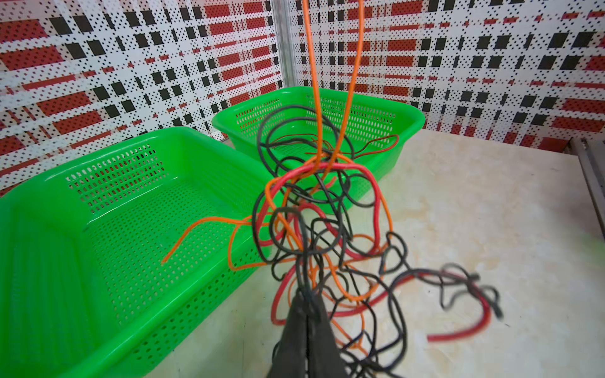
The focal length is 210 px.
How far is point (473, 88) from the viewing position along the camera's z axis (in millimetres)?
491

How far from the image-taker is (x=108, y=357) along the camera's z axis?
0.135m

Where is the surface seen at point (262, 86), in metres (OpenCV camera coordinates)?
(-0.143, -0.317, 0.714)

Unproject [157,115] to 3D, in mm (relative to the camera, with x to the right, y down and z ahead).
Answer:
(-355, -160, 508)

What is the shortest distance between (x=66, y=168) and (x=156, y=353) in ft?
1.121

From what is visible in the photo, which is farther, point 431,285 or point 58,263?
point 58,263

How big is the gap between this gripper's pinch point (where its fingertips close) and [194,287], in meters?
0.115

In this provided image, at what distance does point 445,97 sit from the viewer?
532 mm

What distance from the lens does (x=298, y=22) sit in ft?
2.149

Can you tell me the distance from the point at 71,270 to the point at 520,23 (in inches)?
32.52

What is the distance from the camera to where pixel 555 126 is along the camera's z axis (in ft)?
1.462

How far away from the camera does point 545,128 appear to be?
1.495ft

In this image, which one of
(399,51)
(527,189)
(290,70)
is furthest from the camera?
(290,70)

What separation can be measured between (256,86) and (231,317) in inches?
25.33

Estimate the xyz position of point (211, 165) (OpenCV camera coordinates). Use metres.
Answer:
(-0.167, -0.035, 0.376)

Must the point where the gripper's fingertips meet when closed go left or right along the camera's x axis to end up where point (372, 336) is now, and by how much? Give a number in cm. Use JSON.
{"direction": "right", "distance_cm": 6.7}

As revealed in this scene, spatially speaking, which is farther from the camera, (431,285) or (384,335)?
(431,285)

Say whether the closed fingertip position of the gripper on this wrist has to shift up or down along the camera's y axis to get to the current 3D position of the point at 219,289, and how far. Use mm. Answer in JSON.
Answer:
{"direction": "down", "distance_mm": 49}

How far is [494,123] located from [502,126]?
0.015m

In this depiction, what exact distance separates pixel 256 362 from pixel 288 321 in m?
0.177

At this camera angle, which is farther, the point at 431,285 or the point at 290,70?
the point at 290,70

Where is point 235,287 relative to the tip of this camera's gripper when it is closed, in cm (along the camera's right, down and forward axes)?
(-8.2, 5.9, 15.3)

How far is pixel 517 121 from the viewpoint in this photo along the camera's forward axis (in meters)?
0.475

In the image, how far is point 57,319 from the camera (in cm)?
20.7

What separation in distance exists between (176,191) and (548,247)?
1.911 feet

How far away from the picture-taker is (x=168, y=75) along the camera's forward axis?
50.0cm

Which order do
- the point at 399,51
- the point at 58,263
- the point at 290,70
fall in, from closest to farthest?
the point at 58,263, the point at 399,51, the point at 290,70
